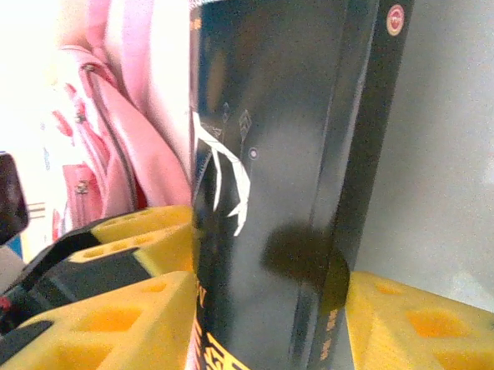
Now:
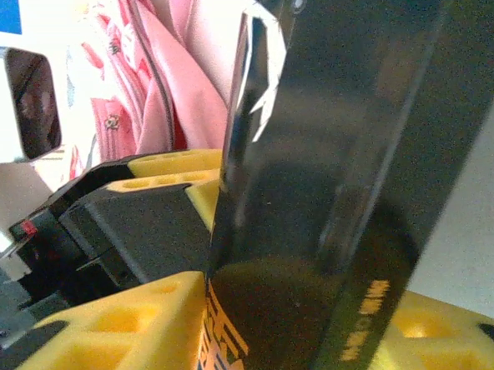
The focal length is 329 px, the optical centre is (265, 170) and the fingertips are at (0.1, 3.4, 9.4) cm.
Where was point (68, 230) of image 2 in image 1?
[38, 301]
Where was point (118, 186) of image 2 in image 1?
[79, 257]
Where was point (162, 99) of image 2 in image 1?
[122, 165]
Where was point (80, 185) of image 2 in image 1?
[49, 257]
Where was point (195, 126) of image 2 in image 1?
[153, 186]
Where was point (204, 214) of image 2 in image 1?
[152, 272]
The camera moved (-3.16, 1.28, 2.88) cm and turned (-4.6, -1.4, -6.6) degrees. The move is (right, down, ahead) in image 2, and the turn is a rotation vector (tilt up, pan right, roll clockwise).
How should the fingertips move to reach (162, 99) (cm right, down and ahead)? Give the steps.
Same point in image 1: (122, 165)
Lens distortion: small
Without the rotation = (122, 165) rotated by (4.6, 1.4, 6.6) degrees = (134, 123)
Shift in x = 134 - 162 = -28 px
Pixels from centre = 134 - 265 = -131 px
Depth = (focal length × move right - pixels from centre × move ahead) / shift = (329 × (-3.16) - (-131) × 2.88) / (-28) = (-1039.64 - (-377.28)) / (-28) = -662.36 / (-28) = 23.7 cm
Right of the camera = (x - centre x) × depth / focal length = (162 - 265) × 23.7 / 329 = -7.4 cm
Down from the camera = (y - centre y) × depth / focal length = (99 - 170) × 23.7 / 329 = -5.1 cm
From the fingertips = (right, down, depth) - fingertips = (-7.4, -5.1, 23.7) - (0.1, 3.4, 9.4) = (-7.5, -8.5, 14.3) cm
If I closed now, would that point be between the fingertips? no
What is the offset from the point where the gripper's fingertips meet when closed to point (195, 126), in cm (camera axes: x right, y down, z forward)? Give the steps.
Same point in image 1: (153, 186)
Lens distortion: small
Without the rotation = (153, 186) rotated by (4.6, 1.4, 6.6) degrees = (162, 147)
Shift in x = 162 - 195 = -33 px
Pixels from centre = 162 - 265 = -103 px
Depth = (focal length × move right - pixels from centre × move ahead) / shift = (329 × (-3.16) - (-103) × 2.88) / (-33) = (-1039.64 - (-296.64)) / (-33) = -743 / (-33) = 22.5 cm
Right of the camera = (x - centre x) × depth / focal length = (195 - 265) × 22.5 / 329 = -4.8 cm
Down from the camera = (y - centre y) × depth / focal length = (126 - 170) × 22.5 / 329 = -3.0 cm
From the fingertips = (right, down, depth) - fingertips = (-4.8, -3.0, 22.5) - (0.1, 3.4, 9.4) = (-4.9, -6.4, 13.1) cm
If I closed now, would that point be between the fingertips? no
